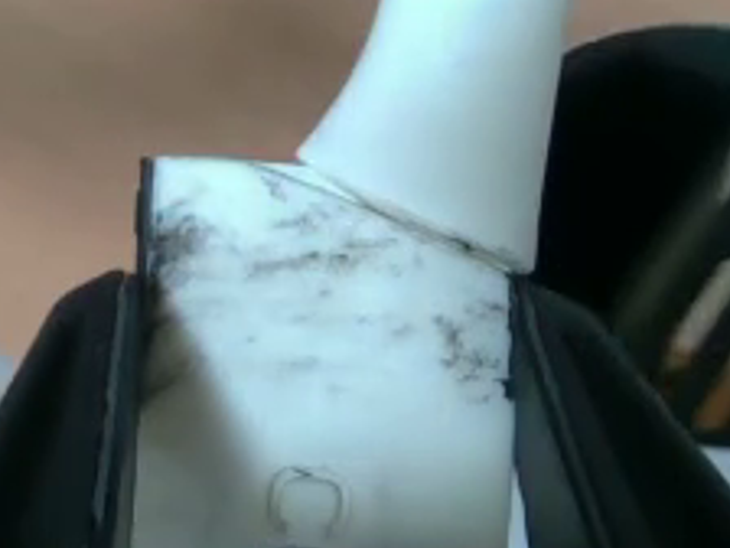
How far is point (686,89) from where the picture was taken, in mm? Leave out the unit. 338
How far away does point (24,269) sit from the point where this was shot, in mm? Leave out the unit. 597
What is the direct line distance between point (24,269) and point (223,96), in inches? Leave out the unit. 6.5
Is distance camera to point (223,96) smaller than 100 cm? Yes
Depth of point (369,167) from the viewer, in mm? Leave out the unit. 139
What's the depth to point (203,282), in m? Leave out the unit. 0.135
